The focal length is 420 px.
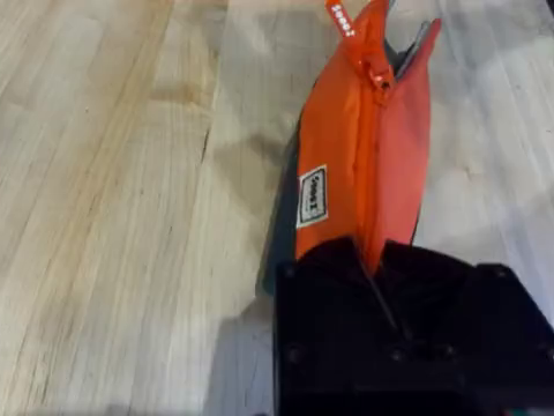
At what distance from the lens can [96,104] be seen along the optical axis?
0.951 feet

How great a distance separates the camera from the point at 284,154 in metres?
0.308

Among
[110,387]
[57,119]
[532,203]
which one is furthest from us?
[532,203]

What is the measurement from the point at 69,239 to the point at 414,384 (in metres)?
0.208

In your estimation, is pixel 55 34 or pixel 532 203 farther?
pixel 532 203

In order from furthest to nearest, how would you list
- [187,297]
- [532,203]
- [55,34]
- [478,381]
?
[532,203] → [55,34] → [187,297] → [478,381]

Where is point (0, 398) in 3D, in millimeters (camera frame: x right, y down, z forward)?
(-130, 89, 193)

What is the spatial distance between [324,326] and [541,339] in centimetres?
5.5

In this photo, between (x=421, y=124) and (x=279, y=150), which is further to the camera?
(x=279, y=150)

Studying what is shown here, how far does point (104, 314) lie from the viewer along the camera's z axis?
0.222 m

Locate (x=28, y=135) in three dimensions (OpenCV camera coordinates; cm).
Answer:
(-15.9, -4.6, 26.5)

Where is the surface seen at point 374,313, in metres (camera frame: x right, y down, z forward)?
(0.028, 0.030, 0.120)

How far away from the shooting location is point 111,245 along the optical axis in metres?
0.242

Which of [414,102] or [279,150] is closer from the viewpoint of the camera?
[414,102]

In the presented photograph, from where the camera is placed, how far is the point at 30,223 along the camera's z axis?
238mm

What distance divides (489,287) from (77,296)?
198 mm

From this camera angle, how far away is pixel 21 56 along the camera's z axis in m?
0.296

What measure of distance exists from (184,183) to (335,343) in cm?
19.0

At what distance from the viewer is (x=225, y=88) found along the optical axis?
327 millimetres

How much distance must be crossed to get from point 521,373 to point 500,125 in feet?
1.117

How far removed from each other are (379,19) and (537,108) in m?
0.263

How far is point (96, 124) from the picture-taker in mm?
282

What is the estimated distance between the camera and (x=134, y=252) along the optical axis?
244 mm
